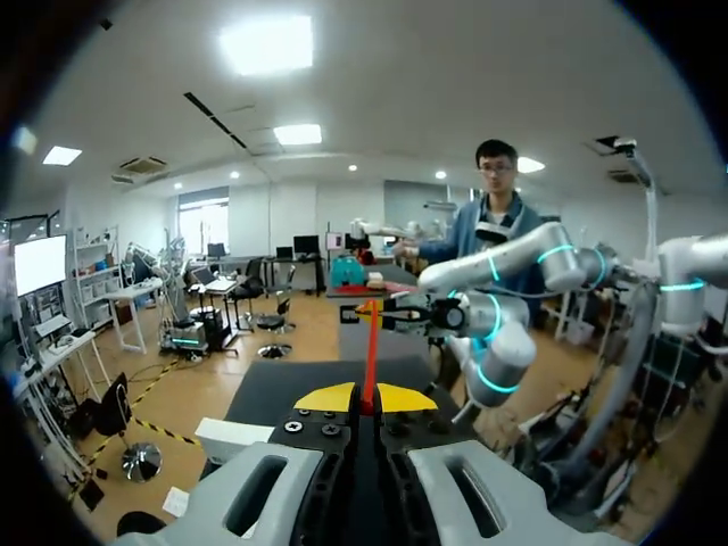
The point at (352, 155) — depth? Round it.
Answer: 355 centimeters
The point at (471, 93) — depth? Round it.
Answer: 160 centimeters
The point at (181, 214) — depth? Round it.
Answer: 462 centimeters
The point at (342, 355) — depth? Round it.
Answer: 199 centimeters
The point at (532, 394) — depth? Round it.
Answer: 160 centimeters
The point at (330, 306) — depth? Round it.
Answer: 418 centimeters
